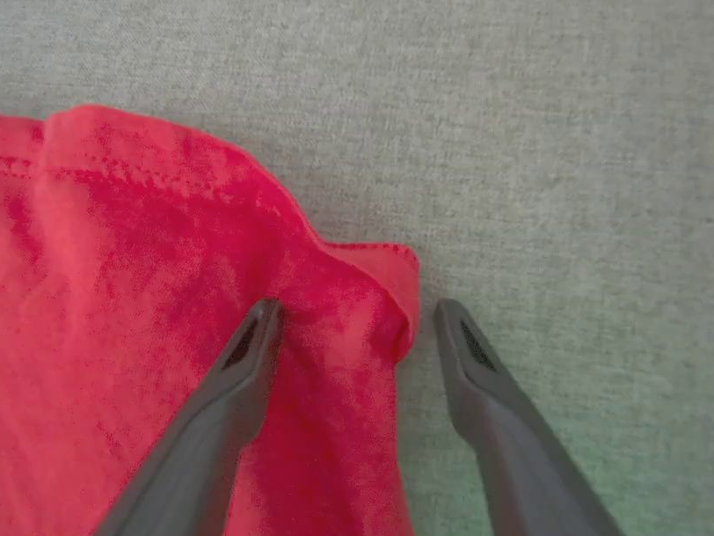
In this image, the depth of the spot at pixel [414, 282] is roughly 10.6 cm.
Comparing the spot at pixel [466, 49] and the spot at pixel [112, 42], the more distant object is the spot at pixel [112, 42].
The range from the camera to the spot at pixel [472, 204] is 10.7 cm.
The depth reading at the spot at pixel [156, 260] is 11.7 cm.
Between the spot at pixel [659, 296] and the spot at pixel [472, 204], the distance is 4.7 cm.
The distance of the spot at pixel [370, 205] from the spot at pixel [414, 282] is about 2.3 cm.
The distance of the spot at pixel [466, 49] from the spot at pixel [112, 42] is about 10.9 cm.
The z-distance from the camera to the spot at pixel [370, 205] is 11.1 cm.
